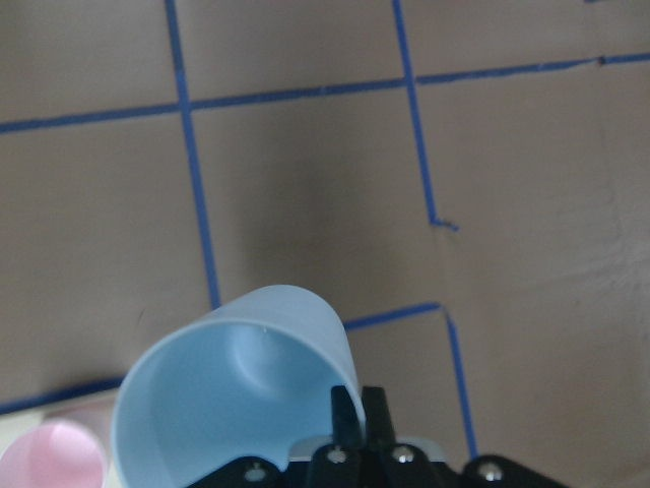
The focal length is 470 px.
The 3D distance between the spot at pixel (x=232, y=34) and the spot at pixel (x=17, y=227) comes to 0.278m.
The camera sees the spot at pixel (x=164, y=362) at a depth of 0.168m.
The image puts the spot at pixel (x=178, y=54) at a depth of 0.472m.
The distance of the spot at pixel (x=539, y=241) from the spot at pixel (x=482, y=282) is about 0.087m.
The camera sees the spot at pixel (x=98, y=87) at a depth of 0.453m.
